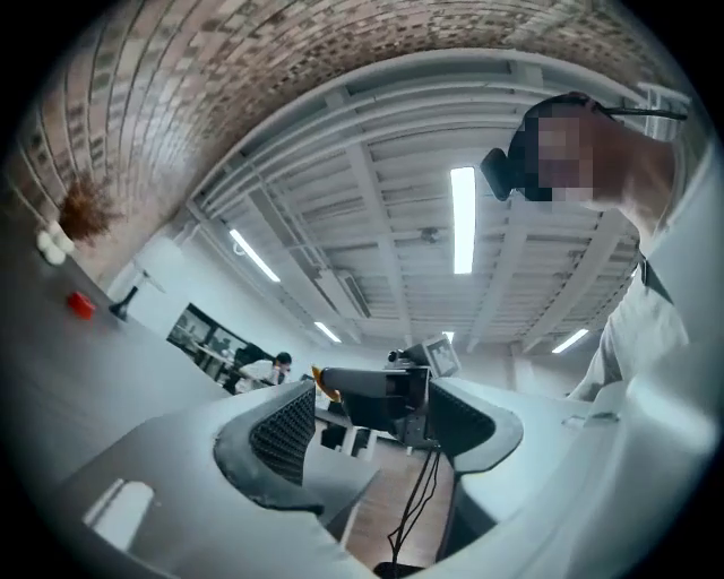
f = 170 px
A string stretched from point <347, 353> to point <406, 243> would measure 3.95 m.
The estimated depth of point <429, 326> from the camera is 4.19 m.
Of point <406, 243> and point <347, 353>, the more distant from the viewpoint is point <347, 353>.
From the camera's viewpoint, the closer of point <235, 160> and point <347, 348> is point <235, 160>.
